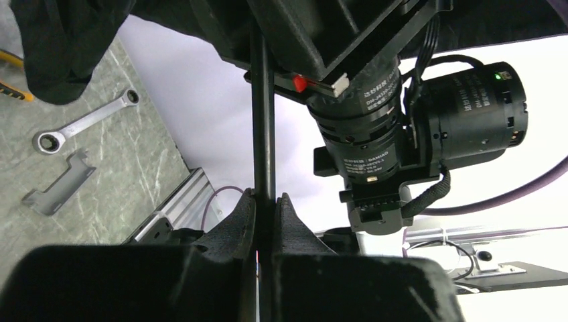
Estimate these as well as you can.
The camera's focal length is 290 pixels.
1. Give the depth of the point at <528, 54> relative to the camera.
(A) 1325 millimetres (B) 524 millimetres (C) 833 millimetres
B
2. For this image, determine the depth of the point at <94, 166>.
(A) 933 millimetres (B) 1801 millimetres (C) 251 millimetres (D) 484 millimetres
D
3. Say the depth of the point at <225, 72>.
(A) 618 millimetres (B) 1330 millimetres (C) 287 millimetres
A
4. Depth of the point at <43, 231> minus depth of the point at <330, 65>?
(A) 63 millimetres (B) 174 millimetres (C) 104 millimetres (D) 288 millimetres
D
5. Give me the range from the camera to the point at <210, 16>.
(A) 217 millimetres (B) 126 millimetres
B
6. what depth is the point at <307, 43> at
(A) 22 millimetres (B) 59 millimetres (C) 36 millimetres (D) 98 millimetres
D
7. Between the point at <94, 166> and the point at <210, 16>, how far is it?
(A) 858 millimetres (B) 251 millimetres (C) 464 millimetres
C
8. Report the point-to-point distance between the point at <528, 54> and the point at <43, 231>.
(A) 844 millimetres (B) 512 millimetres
A
